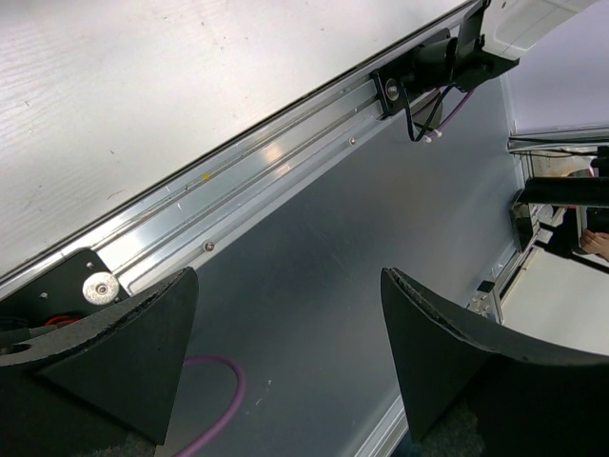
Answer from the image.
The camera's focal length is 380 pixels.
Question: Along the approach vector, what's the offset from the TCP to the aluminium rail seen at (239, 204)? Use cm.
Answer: 20.2

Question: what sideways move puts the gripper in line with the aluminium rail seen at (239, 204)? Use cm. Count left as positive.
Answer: +6.7

